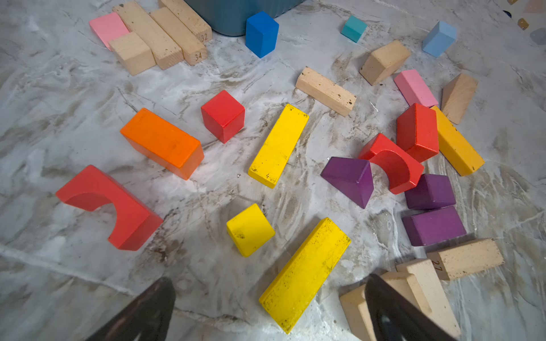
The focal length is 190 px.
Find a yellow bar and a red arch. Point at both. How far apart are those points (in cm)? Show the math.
Yellow bar: at (285, 300), depth: about 14.5 cm
Red arch: at (93, 189), depth: about 13.4 cm
Gap across the image: about 15.6 cm
Depth gap = 14.5 - 13.4 = 1.1 cm
Distance = sqrt(gap across the image^2 + depth gap^2) = sqrt(15.6^2 + 1.1^2) = 15.6 cm
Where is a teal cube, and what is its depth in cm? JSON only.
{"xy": [355, 26], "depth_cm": 28.2}
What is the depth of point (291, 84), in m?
0.240
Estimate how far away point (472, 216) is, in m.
0.223
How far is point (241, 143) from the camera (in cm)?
19.9
